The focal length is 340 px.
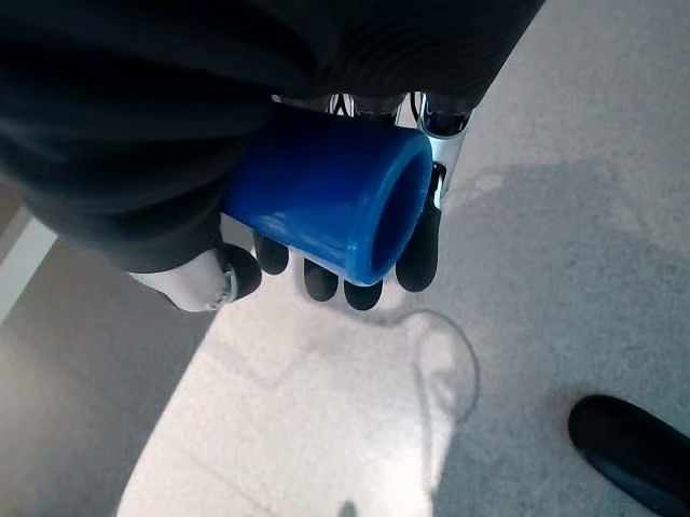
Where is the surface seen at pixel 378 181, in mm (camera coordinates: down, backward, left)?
(-19, -69, -10)

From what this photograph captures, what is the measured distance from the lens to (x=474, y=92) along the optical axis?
0.092 metres

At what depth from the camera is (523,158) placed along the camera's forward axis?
464mm

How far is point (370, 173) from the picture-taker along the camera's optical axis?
69mm

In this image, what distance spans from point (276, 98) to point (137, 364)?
0.566m

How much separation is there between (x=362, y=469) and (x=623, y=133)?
54.3cm

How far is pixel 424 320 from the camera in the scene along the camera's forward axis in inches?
17.11

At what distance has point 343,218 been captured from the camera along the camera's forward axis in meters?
0.069

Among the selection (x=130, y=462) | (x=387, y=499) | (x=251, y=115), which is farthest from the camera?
(x=130, y=462)

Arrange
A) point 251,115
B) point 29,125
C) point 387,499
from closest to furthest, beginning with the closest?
point 29,125 < point 251,115 < point 387,499

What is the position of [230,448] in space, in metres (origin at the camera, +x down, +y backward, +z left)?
(0.228, -0.447, 0.129)

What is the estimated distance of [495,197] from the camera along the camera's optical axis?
0.457 m

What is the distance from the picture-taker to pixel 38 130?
0.155ft

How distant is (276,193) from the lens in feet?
0.248

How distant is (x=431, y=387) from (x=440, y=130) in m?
0.354

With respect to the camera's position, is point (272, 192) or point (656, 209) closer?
point (272, 192)

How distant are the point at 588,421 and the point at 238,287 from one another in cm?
41.8

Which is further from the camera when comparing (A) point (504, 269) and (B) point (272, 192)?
(A) point (504, 269)

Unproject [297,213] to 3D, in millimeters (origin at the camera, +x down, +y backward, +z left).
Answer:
(-13, -74, 7)

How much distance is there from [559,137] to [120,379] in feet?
2.422

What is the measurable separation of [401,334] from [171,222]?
0.393 m

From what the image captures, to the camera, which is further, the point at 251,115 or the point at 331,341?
the point at 331,341

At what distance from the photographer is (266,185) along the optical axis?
7.6 cm
